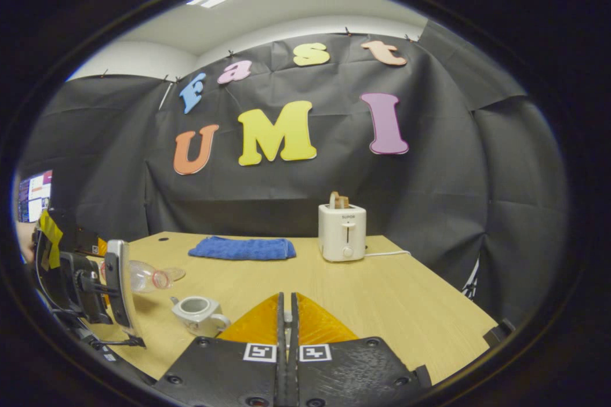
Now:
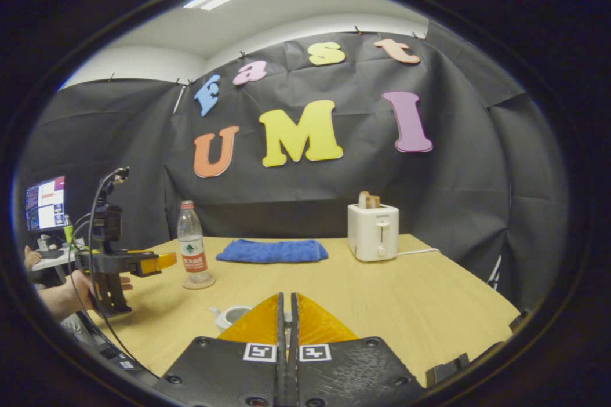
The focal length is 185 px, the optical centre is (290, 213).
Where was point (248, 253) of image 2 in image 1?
[219, 249]
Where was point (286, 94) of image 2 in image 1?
[266, 94]
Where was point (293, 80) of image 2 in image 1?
[275, 80]
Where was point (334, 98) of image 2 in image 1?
[313, 99]
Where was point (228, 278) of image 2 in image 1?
[197, 273]
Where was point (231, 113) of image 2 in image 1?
[213, 112]
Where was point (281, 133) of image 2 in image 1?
[258, 133]
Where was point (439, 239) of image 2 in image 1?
[412, 241]
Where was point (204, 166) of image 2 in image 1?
[183, 163]
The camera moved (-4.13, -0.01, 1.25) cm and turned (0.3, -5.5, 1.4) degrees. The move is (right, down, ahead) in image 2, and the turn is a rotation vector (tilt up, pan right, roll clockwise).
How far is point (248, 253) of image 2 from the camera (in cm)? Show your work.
Match in image 1: (219, 249)
Lens distortion: too large to triangulate
Depth by eye ~ 56.2 cm
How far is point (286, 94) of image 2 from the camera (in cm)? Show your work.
Match in image 1: (266, 94)
Lens distortion: too large to triangulate
Depth by eye ~ 73.1 cm
